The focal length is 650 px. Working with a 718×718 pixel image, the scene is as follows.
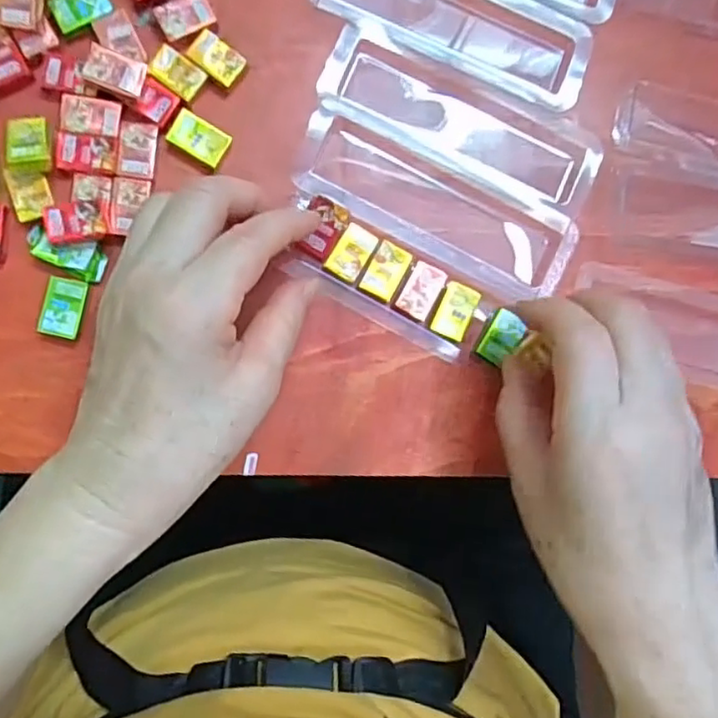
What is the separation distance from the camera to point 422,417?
314 millimetres

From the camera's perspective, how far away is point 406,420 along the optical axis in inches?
12.31

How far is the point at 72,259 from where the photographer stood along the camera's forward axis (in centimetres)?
28.5

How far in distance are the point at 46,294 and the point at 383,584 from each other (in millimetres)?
229

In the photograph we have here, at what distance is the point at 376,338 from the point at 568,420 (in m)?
0.106

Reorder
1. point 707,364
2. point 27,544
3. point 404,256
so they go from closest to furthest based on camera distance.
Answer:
point 27,544 < point 404,256 < point 707,364

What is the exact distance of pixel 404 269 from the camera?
30.5cm

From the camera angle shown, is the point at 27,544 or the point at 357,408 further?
the point at 357,408

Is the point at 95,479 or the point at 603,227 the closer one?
the point at 95,479

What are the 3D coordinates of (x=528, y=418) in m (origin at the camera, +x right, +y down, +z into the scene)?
(0.072, 0.025, 0.276)

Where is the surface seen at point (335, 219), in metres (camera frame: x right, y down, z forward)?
(-0.011, -0.063, 0.295)

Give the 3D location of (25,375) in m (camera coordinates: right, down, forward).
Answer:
(-0.148, 0.007, 0.287)

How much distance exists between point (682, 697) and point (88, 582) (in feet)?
0.726

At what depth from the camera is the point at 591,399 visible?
0.771 ft

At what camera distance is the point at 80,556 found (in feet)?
0.745

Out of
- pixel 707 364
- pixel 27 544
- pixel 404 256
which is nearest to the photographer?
pixel 27 544

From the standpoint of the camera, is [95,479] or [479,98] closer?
[95,479]

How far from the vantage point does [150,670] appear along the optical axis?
11.58 inches

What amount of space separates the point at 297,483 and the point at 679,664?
0.308m

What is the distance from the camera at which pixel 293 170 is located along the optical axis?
30.3 cm

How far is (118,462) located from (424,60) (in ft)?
0.756

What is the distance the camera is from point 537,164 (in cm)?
32.9

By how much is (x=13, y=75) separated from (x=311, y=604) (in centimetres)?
28.6
